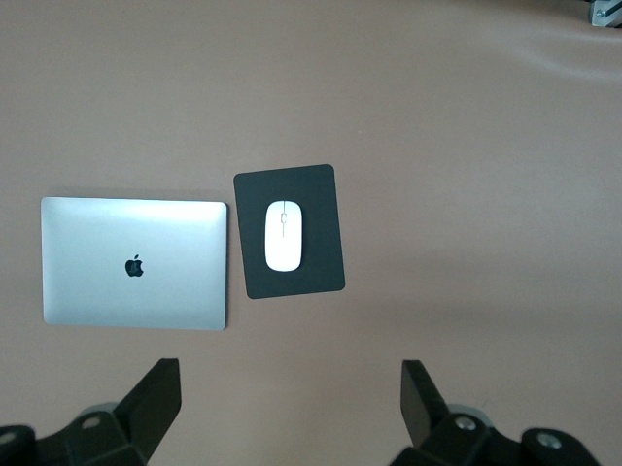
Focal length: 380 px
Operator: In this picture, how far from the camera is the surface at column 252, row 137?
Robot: 0.611 meters.
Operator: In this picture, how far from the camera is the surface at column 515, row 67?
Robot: 0.604 meters.
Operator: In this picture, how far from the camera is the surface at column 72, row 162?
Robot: 0.613 meters.
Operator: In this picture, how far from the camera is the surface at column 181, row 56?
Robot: 0.601 meters.
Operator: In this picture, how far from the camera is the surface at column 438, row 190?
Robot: 0.618 meters.
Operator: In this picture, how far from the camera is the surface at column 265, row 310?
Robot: 0.631 meters.
